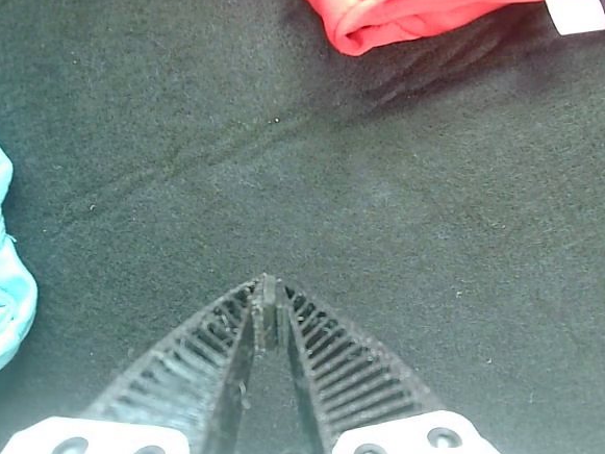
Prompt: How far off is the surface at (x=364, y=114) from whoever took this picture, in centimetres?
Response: From the lens, the surface at (x=364, y=114) is about 17.1 cm away.

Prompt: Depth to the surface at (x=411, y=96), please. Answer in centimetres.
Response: From where the picture was taken, the surface at (x=411, y=96) is about 16.9 cm away.

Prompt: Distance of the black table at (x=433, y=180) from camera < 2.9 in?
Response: nope

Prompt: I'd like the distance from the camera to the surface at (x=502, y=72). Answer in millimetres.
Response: The surface at (x=502, y=72) sits 166 mm from the camera.

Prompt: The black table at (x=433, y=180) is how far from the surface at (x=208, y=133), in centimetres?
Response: As the crow flies, the surface at (x=208, y=133) to the black table at (x=433, y=180) is 8.4 cm.

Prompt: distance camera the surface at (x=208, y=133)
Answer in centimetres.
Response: The depth of the surface at (x=208, y=133) is 17.7 cm.

